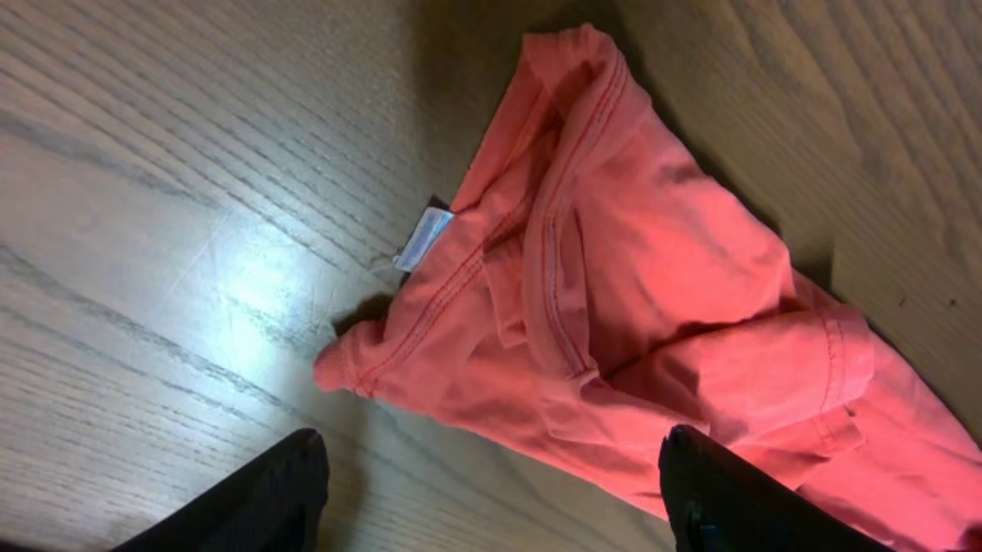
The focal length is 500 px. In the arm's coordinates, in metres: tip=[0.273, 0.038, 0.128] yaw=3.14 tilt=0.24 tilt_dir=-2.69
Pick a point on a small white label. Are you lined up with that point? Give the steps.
Small white label: at (438, 216)
Spot straight below the gripper: (426, 250)
Error right in the image ≈ 0.005 m
Error up in the image ≈ 0.014 m
Image right, in the arm's axes = (cos(yaw), sin(yaw)) = (cos(3.14), sin(3.14)) = (-1.000, 0.002)
Image up, in the arm's axes = (-sin(yaw), cos(yaw)) = (-0.002, -1.000)
Move = error right × image right + error up × image up = 0.005 × (-1.000, 0.002) + 0.014 × (-0.002, -1.000) = (-0.005, -0.014) m
New position = tip + move = (0.273, 0.038) + (-0.005, -0.014) = (0.268, 0.024) m
Length of the move = √((-0.005)² + (-0.014)²) = 0.015 m
Lined up (within 0.02 m)? 0.015 < 0.02, so yes
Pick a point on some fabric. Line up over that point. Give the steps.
Fabric: at (608, 315)
Spot straight below the gripper: (426, 250)
Error right in the image ≈ 0.086 m
Error up in the image ≈ -0.036 m
Image right, in the arm's axes = (cos(yaw), sin(yaw)) = (cos(3.14), sin(3.14)) = (-1.000, 0.002)
Image up, in the arm's axes = (-sin(yaw), cos(yaw)) = (-0.002, -1.000)
Move = error right × image right + error up × image up = 0.086 × (-1.000, 0.002) + (-0.036) × (-0.002, -1.000) = (-0.086, 0.036) m
New position = tip + move = (0.273, 0.038) + (-0.086, 0.036) = (0.187, 0.074) m
Length of the move = √((-0.086)² + 0.036²) = 0.093 m
Lined up to begin with (within 0.02 m)? 0.093 ≥ 0.02, so no
